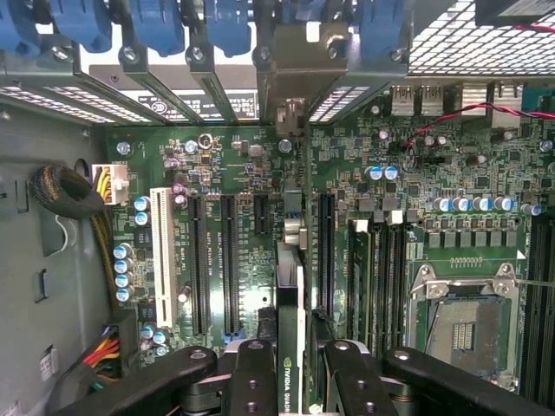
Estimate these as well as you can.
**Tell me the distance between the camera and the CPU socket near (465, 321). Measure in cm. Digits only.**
23.0

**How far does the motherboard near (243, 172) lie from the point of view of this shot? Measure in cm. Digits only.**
21.5

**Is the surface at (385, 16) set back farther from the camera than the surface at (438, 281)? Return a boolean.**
False

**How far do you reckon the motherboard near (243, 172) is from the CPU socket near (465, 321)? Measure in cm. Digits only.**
17.9

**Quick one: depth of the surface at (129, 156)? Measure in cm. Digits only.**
21.1

